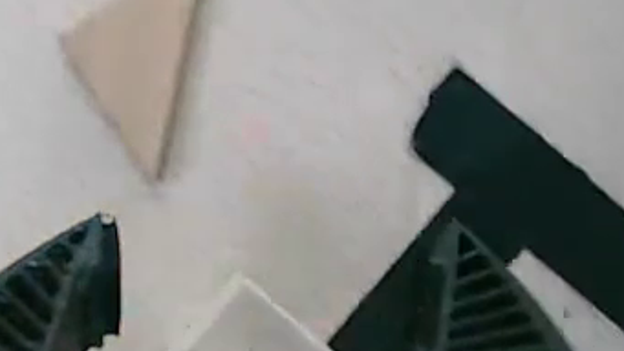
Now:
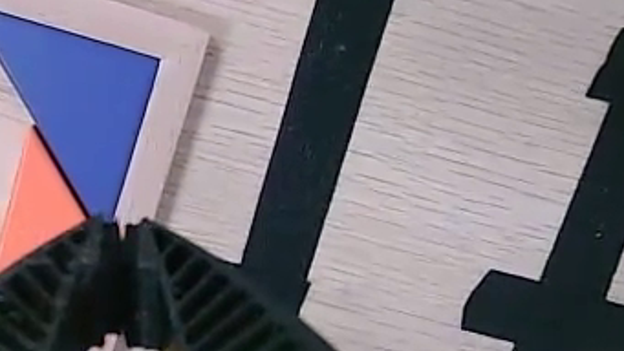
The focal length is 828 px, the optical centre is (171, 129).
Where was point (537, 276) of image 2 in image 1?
out of view
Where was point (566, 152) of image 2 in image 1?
out of view
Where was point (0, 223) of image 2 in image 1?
out of view
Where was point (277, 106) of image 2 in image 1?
out of view
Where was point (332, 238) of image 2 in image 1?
out of view
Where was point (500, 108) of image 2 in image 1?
out of view
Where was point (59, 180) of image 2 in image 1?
out of view
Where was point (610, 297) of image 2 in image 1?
out of view
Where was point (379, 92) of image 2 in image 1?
out of view
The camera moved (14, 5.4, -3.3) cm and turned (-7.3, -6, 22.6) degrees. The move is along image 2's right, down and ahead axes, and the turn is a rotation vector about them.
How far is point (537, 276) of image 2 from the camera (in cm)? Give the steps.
Match in image 1: out of view, so can't triangulate
Depth ≈ 22.3 cm
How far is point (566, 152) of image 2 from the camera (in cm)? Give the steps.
Match in image 1: out of view, so can't triangulate
Depth ≈ 21.5 cm
